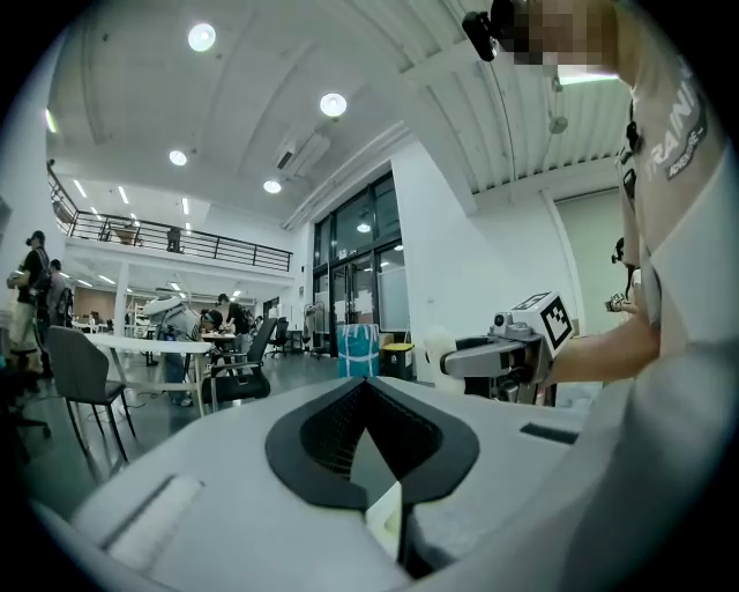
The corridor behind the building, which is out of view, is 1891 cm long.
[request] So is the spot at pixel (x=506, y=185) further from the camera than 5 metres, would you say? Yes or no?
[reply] No
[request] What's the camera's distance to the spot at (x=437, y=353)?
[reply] Maybe 0.20 metres.
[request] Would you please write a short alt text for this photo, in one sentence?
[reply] A fisheye view from a gripper shows a bright, high-ceilinged workspace with people, tables and chairs.
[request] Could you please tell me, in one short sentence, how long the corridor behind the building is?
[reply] The corridor behind the building is 1891 cm long.
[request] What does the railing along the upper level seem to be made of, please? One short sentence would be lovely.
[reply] The railing seems to be made of dark metal.
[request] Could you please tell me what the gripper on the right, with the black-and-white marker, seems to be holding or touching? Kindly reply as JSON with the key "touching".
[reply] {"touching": "a whitish object"}
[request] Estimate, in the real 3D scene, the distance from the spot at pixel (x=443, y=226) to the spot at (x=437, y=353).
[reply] Estimated: 2.94 metres.
